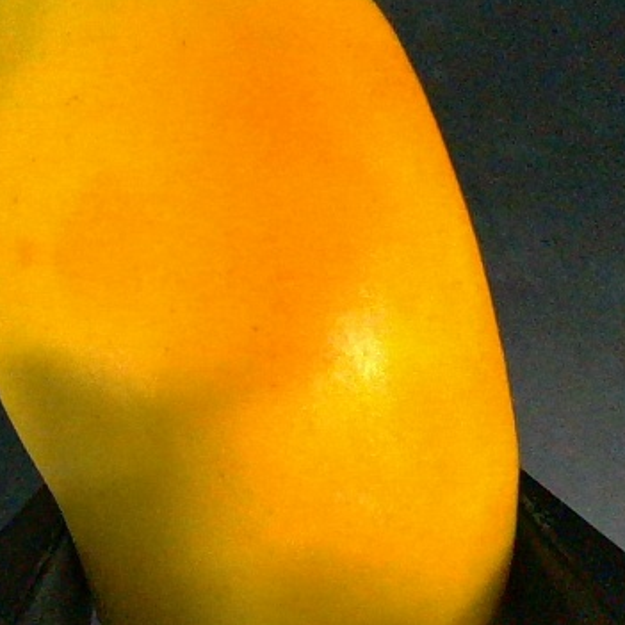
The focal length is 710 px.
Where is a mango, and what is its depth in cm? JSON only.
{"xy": [227, 300], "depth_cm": 6.5}
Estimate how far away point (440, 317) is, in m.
0.069
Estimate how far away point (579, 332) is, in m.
0.236
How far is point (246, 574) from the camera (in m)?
0.069
